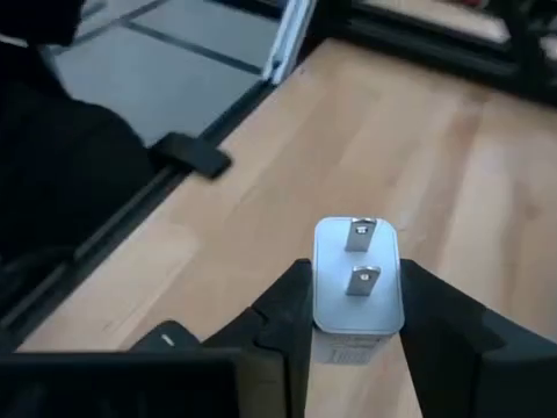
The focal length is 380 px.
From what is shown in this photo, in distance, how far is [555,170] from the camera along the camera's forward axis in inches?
11.37

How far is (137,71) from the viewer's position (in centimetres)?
160.7

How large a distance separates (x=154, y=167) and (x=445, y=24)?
1.155ft

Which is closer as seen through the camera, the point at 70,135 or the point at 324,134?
the point at 324,134

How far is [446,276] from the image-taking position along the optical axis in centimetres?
22.5

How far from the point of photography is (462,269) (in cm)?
22.8

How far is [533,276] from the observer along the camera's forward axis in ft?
0.738

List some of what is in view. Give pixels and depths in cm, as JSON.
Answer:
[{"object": "small white plug block", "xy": [357, 288], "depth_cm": 9.2}]

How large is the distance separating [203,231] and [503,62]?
33.8cm

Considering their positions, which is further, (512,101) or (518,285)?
(512,101)

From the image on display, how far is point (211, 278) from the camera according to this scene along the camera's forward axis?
0.224m

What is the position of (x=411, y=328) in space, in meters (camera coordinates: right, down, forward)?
(0.031, 0.028, 0.084)

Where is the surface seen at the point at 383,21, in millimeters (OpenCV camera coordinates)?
(119, -212, 413)

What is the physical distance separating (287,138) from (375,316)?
0.232 metres

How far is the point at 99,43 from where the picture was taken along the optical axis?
1.737 metres

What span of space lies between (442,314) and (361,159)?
0.769 ft

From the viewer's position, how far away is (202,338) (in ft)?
0.660

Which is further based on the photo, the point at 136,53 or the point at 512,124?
the point at 136,53
